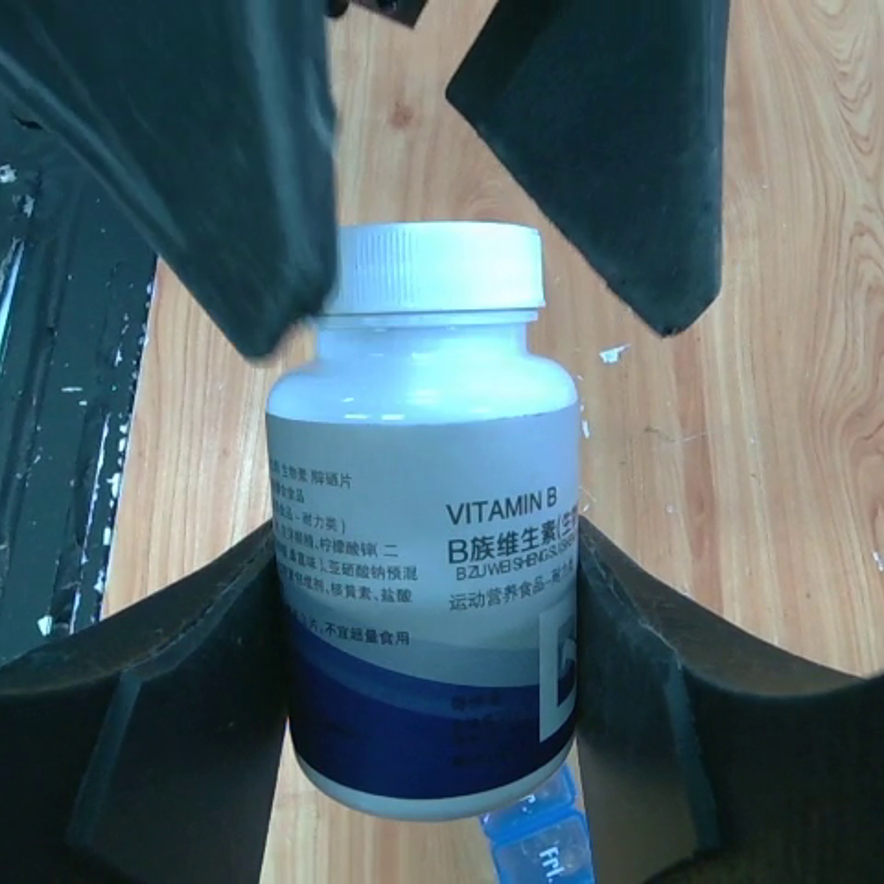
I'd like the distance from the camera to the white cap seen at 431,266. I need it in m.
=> 0.096 m
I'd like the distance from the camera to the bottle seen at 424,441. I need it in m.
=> 0.094 m
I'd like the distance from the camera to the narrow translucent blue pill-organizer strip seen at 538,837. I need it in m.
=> 0.270 m
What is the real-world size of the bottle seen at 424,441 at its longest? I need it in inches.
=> 3.3 in
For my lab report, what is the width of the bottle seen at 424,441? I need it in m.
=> 0.045 m
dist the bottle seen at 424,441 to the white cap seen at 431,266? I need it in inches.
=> 0.9 in
